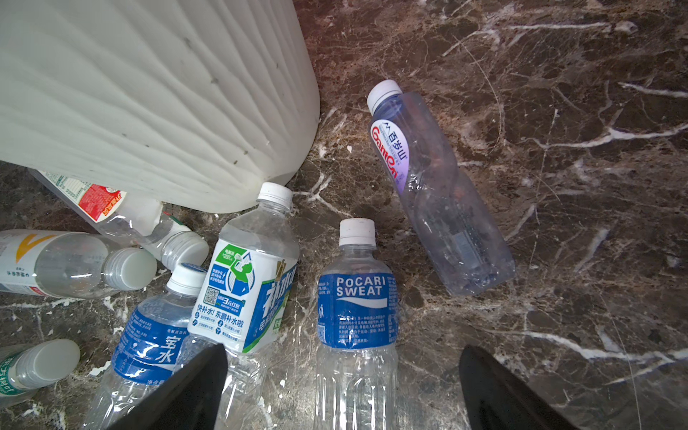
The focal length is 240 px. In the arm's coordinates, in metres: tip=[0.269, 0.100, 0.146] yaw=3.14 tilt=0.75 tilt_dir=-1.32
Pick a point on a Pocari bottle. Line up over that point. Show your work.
Pocari bottle: at (357, 284)
Going straight down, the gripper lands at: (362, 330)
Error right in the picture ≈ -0.003 m
Error up in the picture ≈ 0.029 m
Picture right, in the arm's axes = (cos(yaw), sin(yaw)) = (cos(3.14), sin(3.14)) = (-1.000, 0.002)
Picture up, in the arm's axes = (-sin(yaw), cos(yaw)) = (-0.002, -1.000)
Move = error right * picture right + error up * picture up = -0.003 * (-1.000, 0.002) + 0.029 * (-0.002, -1.000) = (0.003, -0.029) m
Goal = tip + move = (0.269, 0.100) + (0.003, -0.029) = (0.272, 0.071) m
Distance to move = sqrt(0.003^2 + (-0.029)^2) = 0.029 m
Already lined up (within 0.02 m)? 0.029 >= 0.02, so no
